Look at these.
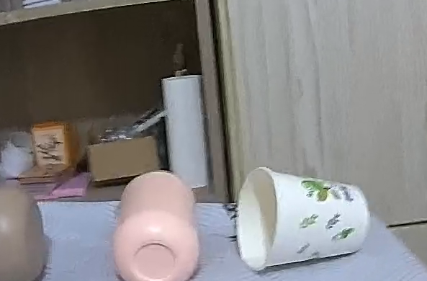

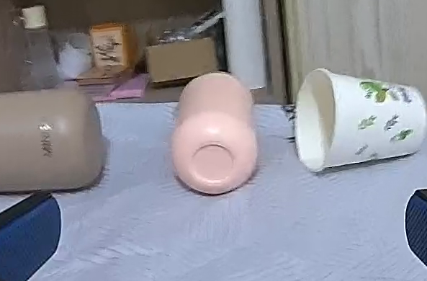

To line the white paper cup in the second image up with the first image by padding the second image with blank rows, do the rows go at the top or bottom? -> Top
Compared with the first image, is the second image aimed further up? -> No
